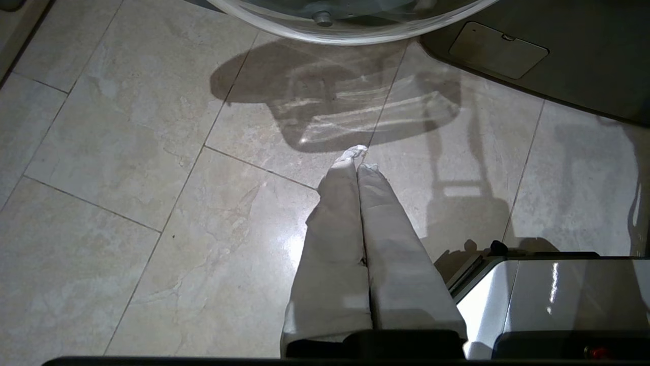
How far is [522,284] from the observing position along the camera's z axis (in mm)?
431

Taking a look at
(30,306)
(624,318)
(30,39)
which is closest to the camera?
(624,318)

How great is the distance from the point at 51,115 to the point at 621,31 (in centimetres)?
110.7

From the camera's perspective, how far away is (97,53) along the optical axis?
0.76 meters

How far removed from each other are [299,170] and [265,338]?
0.35 m

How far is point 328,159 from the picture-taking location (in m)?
0.72

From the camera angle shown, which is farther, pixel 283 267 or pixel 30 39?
pixel 30 39

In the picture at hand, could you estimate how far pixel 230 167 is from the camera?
2.351 ft

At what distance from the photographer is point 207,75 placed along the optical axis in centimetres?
75.3

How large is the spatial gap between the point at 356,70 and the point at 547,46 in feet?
1.21

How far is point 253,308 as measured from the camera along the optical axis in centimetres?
66.8

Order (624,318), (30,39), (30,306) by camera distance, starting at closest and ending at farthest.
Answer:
(624,318) → (30,306) → (30,39)

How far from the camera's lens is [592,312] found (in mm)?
426

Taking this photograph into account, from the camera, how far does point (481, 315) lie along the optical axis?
0.43 metres

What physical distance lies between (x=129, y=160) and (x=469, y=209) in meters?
0.74

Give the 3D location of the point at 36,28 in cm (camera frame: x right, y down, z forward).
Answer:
(-66.8, -37.2, 76.9)

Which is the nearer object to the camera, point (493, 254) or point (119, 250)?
point (493, 254)

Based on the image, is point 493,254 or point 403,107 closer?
point 493,254

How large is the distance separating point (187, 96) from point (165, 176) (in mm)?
185

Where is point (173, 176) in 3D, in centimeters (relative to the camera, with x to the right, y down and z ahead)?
(-32.3, -2.7, 71.3)

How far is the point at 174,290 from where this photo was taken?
0.67m

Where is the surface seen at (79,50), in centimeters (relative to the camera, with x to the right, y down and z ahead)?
(-56.4, -31.9, 76.2)

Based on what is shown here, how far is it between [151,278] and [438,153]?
65.9 centimetres
